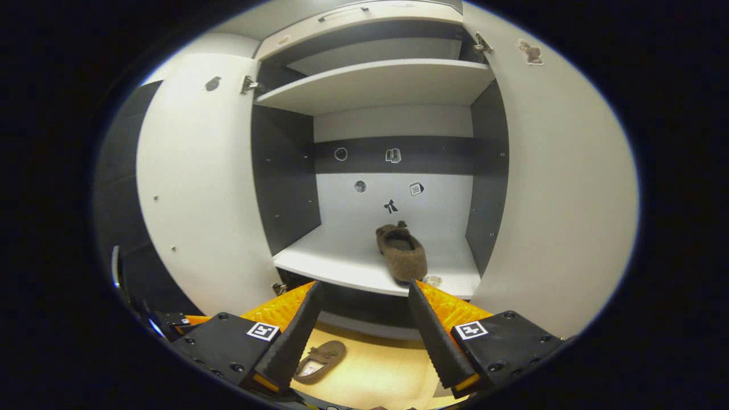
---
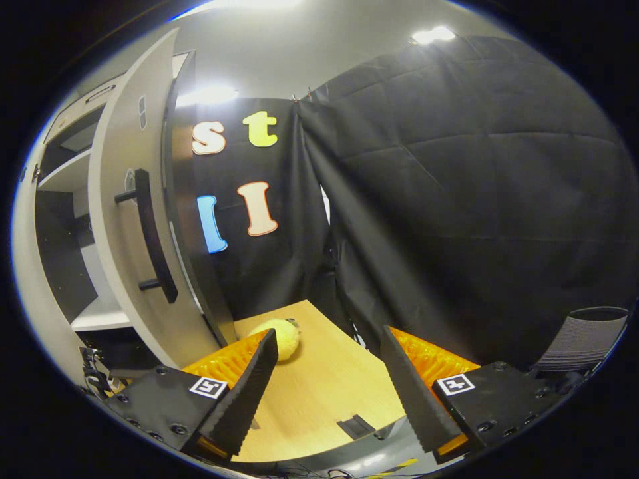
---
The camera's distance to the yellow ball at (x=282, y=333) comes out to 60.1 cm.
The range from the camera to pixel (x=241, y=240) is 102.5 cm.
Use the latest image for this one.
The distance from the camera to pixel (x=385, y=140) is 70.7 cm.
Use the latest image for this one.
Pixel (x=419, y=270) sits 73.6 cm from the camera.
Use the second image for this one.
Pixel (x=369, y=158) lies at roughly 78.1 cm from the camera.
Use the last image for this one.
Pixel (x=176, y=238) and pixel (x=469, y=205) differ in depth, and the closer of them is pixel (x=176, y=238).
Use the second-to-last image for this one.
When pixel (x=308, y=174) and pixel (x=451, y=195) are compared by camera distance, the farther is pixel (x=308, y=174).
